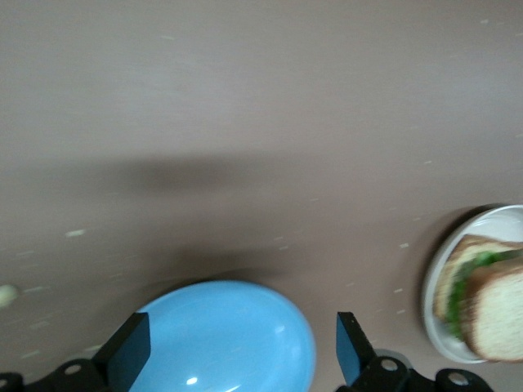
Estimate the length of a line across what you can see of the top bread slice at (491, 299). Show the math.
Physical size ≈ 10.1 cm
Edge pixels: (491, 265), (491, 360)
Size in the image = 360 − 265 = 95 px
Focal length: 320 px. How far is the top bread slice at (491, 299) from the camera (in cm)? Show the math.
Distance = focal length × physical size ÷ size in the image = 320 × 10.1 ÷ 95 = 34.0 cm
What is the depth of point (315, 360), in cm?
34.7
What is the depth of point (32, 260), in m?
0.26
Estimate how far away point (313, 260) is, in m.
0.33
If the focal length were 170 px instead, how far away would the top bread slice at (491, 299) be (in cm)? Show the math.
Distance = focal length × physical size ÷ size in the image = 170 × 10.1 ÷ 95 = 18.1 cm
